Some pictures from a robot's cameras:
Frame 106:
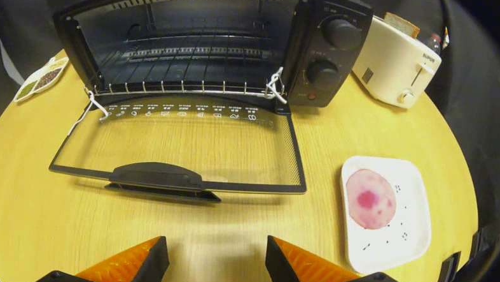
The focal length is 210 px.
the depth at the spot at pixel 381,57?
approx. 286 mm
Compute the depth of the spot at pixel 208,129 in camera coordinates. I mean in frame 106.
approx. 252 mm
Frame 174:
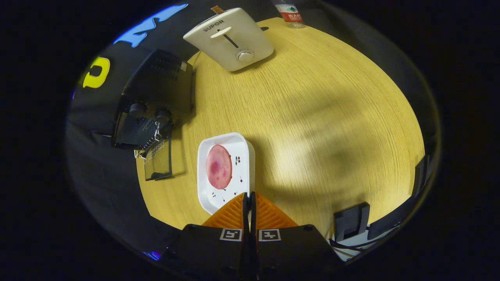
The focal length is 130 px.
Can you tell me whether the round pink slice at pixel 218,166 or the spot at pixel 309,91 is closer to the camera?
the spot at pixel 309,91
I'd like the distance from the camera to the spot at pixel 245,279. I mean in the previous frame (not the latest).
approx. 148 mm
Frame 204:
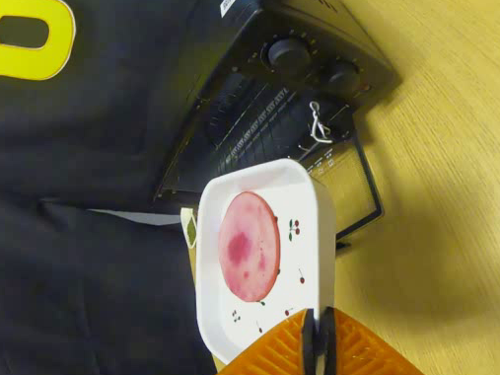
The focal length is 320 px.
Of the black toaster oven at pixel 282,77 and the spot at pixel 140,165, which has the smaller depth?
the black toaster oven at pixel 282,77
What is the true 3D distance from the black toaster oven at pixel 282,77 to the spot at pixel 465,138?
approx. 178 mm
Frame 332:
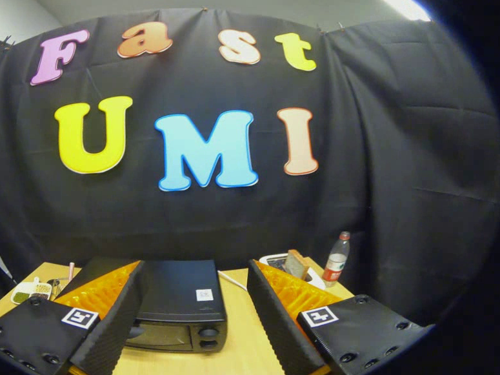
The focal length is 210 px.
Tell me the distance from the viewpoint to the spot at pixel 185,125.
approx. 735 mm
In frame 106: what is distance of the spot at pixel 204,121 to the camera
approx. 259 mm
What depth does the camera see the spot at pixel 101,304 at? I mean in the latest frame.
approx. 71 mm
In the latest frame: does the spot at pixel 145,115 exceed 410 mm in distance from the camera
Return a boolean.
true
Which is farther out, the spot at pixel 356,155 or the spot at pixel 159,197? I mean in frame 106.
the spot at pixel 356,155
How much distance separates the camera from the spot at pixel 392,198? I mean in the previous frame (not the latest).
approx. 309 mm
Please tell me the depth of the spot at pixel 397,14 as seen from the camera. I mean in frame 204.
approx. 327 mm
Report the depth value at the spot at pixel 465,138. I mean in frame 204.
approx. 237 mm
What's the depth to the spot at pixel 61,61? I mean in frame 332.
approx. 492 mm
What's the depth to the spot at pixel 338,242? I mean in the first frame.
approx. 179 mm
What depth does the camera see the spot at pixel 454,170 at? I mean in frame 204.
approx. 246 mm
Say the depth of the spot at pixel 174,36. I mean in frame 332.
approx. 670 mm
